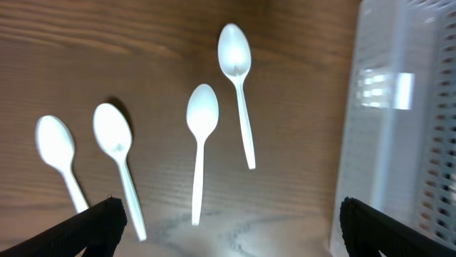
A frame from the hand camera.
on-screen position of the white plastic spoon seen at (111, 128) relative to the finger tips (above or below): above
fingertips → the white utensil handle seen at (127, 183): 0.22 metres
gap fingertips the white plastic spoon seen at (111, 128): 0.22 metres
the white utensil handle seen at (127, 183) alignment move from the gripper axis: left: 0.12 metres, then down: 0.11 metres
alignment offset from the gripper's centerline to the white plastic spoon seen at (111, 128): left: 0.14 metres, then down: 0.04 metres
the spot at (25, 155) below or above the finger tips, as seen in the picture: above
